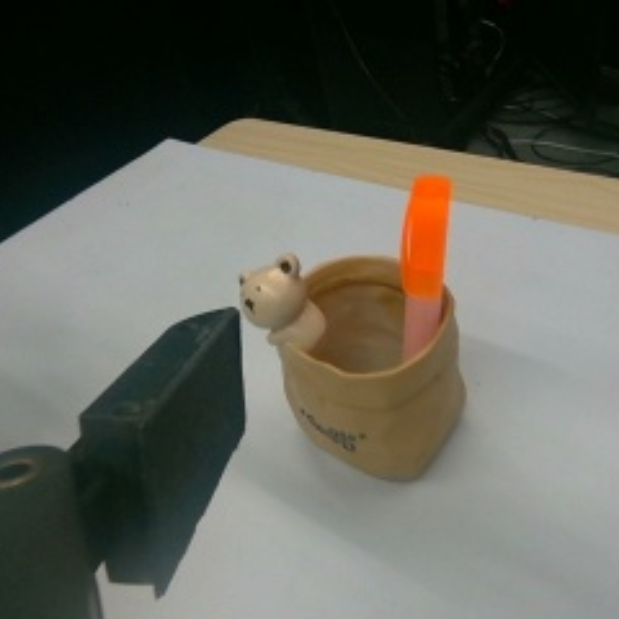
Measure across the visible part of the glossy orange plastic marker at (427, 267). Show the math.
Physical size: about 1.6 cm
Edge pixels: (399, 266), (443, 269)
Apparent size = sqrt((443 - 399)^2 + (269 - 266)^2) = 44 px
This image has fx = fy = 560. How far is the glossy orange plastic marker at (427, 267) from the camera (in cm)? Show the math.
Depth = focal length * physical size / apparent size = 560 * 1.6 / 44 = 20.4 cm
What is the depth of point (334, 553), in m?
0.24
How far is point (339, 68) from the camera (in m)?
1.45
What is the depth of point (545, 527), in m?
0.23
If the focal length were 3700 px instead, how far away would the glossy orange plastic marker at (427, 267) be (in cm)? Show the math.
Depth = focal length * physical size / apparent size = 3700 * 1.6 / 44 = 134.5 cm
